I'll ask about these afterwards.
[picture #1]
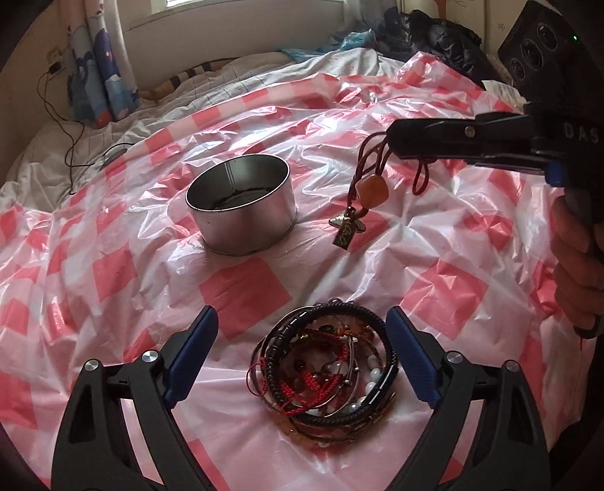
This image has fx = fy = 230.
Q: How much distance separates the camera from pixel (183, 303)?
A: 16.6 cm
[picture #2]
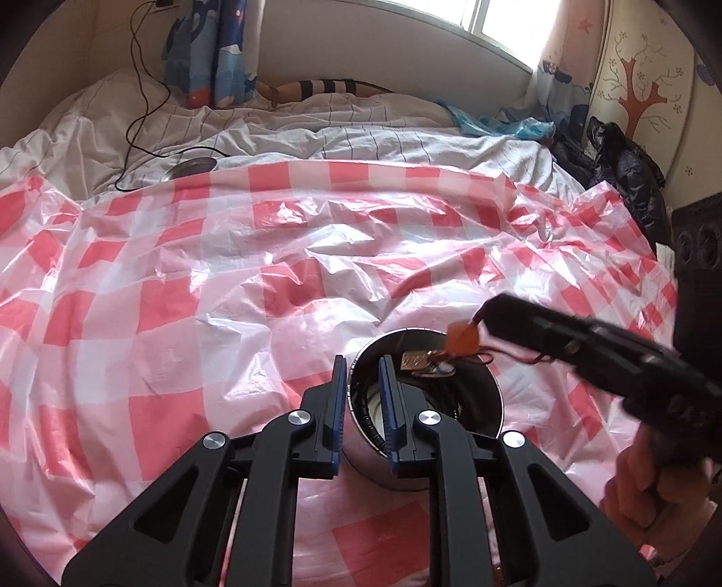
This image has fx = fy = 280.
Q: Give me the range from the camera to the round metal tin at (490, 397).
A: 15.7 cm
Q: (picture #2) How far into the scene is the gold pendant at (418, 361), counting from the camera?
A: 18.6 cm
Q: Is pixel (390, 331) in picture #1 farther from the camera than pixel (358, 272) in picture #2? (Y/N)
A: N
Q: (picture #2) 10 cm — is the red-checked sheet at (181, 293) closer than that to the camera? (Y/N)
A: N
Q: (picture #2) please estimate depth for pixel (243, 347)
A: 18.2 cm
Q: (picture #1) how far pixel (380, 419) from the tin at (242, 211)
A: 17.1 cm
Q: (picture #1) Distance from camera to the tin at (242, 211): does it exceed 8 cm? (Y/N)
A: Y
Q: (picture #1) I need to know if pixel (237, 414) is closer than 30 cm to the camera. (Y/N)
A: Y
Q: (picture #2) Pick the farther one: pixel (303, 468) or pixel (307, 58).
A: pixel (307, 58)
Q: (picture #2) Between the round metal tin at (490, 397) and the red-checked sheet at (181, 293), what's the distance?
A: 24.3 cm
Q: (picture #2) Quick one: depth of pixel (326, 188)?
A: 36.7 cm
